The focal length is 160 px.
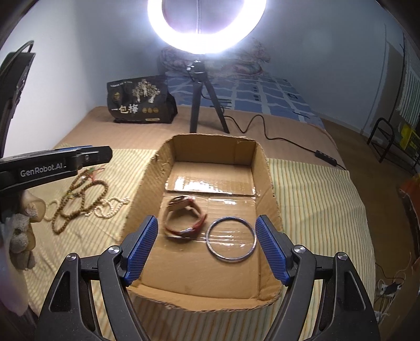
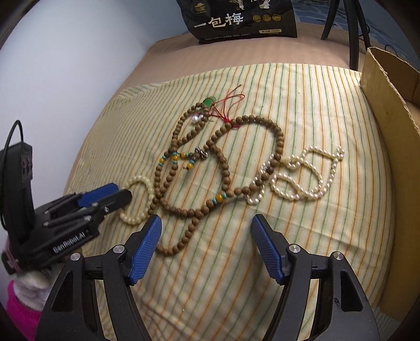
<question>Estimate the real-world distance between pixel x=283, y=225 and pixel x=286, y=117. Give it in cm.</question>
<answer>approx. 10.1 cm</answer>
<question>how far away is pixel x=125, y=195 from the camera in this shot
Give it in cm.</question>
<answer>approx. 16.4 cm</answer>
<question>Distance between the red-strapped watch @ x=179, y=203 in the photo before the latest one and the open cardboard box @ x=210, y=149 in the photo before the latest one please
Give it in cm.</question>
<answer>approx. 12.0 cm</answer>
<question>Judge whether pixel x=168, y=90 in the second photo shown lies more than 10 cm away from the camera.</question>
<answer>yes</answer>
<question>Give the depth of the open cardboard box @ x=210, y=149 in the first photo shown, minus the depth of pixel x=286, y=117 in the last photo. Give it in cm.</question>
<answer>16.1 cm</answer>
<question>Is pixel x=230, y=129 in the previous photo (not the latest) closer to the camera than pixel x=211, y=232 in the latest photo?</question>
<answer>no</answer>
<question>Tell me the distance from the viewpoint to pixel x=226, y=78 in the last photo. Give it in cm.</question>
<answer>approx. 19.2 cm</answer>
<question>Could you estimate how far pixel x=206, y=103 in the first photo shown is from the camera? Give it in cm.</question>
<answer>approx. 59.2 cm</answer>
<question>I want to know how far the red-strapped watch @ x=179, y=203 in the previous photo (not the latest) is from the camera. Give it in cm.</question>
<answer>approx. 22.9 cm</answer>
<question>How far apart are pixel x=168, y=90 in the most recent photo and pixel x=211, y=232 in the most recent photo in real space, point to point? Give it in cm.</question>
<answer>approx. 22.0 cm</answer>
